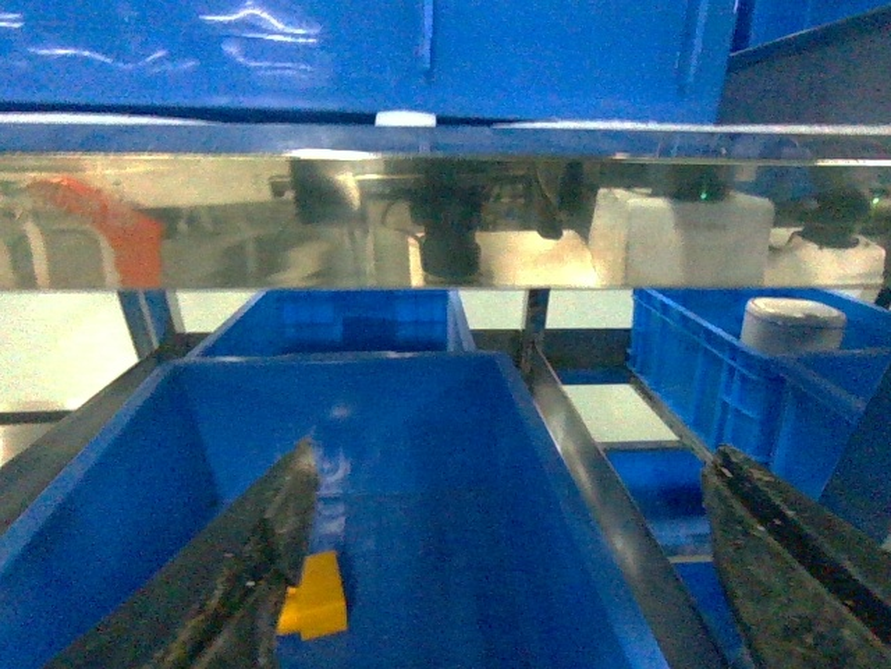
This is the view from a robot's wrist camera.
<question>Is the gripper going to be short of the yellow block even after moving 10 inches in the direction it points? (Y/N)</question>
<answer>N</answer>
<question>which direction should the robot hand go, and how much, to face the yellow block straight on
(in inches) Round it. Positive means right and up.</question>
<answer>[-5, -14]</answer>
